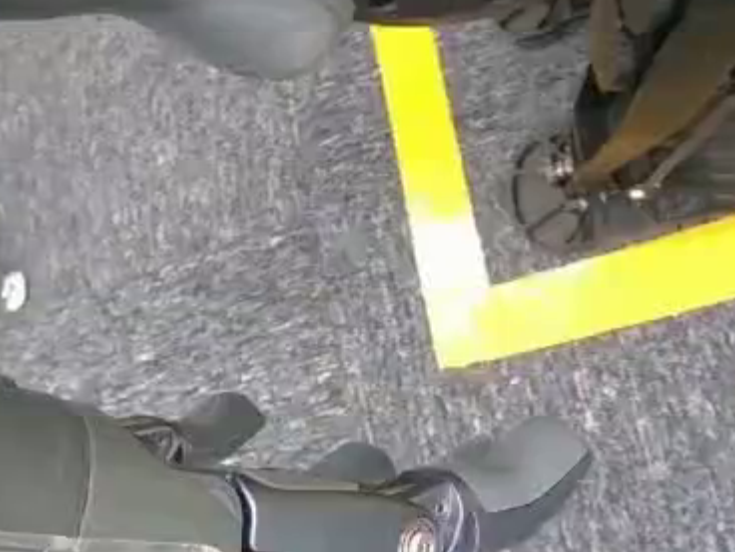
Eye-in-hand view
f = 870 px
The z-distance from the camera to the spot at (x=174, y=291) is 94.5 centimetres.
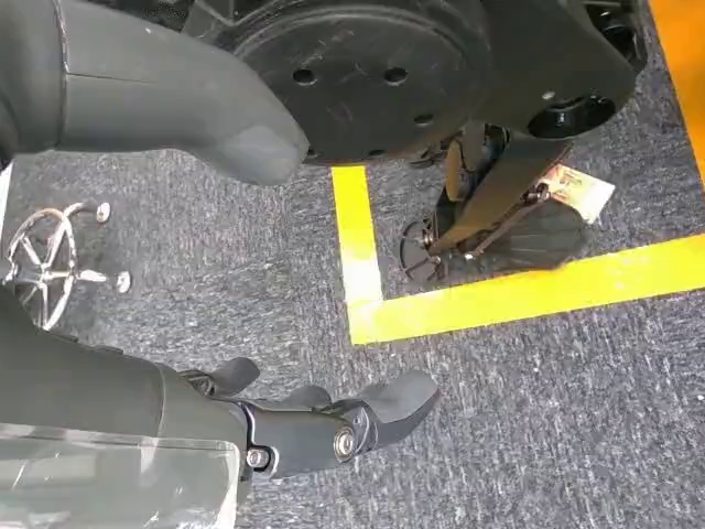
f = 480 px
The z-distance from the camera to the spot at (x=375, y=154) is 22.7 centimetres.
